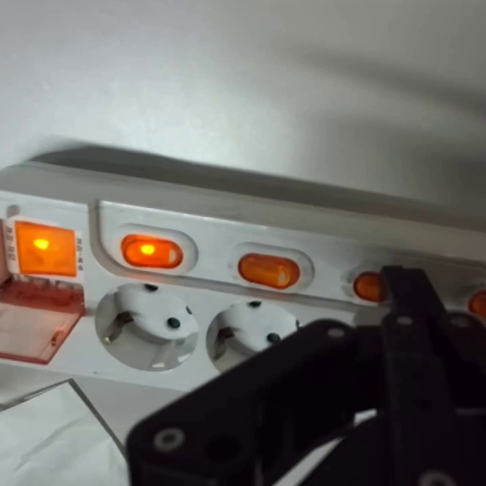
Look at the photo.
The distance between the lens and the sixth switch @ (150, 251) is 17.7cm.
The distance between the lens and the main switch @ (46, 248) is 18.0cm.
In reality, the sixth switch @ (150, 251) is 1.3cm wide.
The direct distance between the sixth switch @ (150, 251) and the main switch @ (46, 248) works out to 3.9cm.
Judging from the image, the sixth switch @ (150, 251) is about 2.3cm long.
